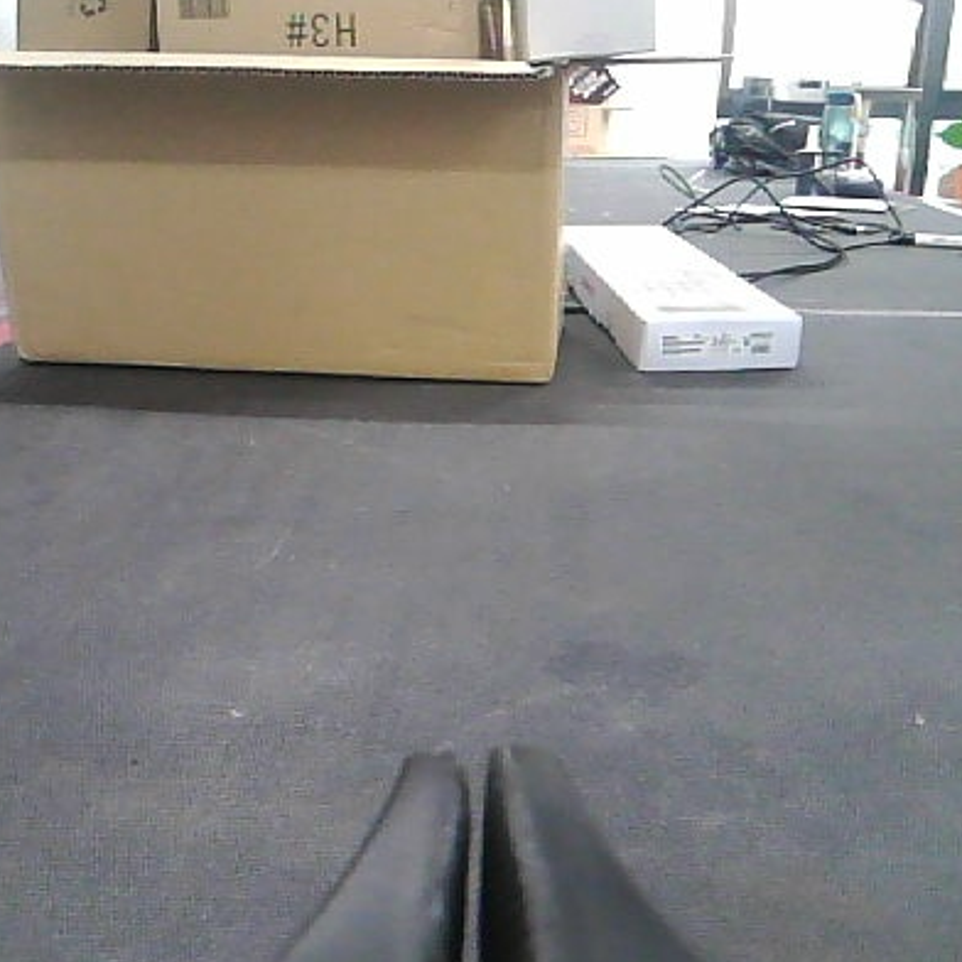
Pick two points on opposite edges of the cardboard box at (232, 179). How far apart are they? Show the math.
Physical size ≈ 24.7 cm
Edge pixels: (228, 366), (236, 57)
Size in pixels = √((236 − 228)² + (366 − 57)²) = 309 px
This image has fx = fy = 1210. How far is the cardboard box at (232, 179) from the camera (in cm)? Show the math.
Distance = focal length × physical size / size in pixels = 1210 × 24.7 / 309 = 96.7 cm
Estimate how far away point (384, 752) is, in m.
0.469
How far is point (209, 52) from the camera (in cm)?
111.3
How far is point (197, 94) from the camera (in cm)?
93.0
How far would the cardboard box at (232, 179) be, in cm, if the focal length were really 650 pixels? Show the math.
Distance = focal length × physical size / size in pixels = 650 × 24.7 / 309 = 52.0 cm
